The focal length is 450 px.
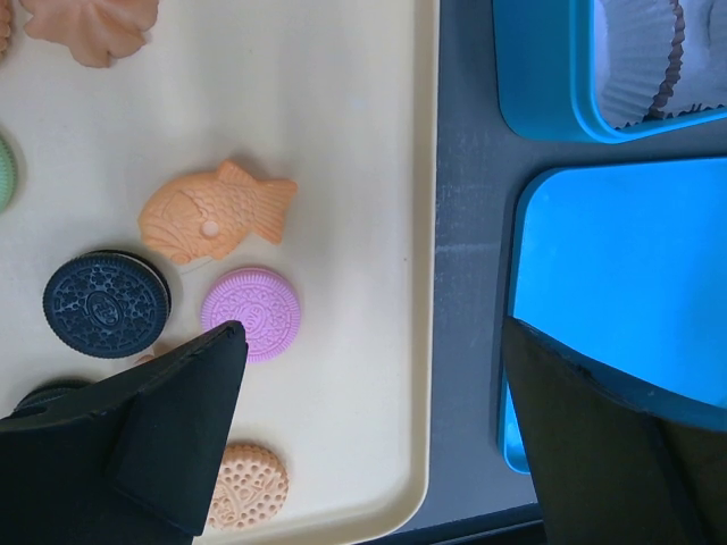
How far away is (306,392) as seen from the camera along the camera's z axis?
0.747ft

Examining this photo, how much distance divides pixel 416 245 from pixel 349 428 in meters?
0.107

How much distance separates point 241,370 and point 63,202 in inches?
4.11

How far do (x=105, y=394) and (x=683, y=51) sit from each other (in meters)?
0.243

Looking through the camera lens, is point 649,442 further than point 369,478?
No

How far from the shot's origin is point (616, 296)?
0.258m

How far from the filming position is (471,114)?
20.6 centimetres

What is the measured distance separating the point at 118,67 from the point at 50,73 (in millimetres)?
23

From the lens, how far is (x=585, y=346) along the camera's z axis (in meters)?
0.264

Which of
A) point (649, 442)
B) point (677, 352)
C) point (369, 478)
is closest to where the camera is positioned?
point (649, 442)

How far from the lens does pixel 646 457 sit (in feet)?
0.228

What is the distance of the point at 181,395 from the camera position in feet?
0.330

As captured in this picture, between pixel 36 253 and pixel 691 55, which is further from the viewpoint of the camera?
pixel 691 55

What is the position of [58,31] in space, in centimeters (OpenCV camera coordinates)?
(-10.9, -8.4, 15.3)

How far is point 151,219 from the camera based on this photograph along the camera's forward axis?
0.555 ft

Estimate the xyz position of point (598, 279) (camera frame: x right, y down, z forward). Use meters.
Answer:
(0.130, 0.004, 0.251)

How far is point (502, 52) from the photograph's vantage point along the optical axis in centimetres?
19.4

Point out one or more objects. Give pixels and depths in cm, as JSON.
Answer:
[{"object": "cookies", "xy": [215, 216], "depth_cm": 17.5}]
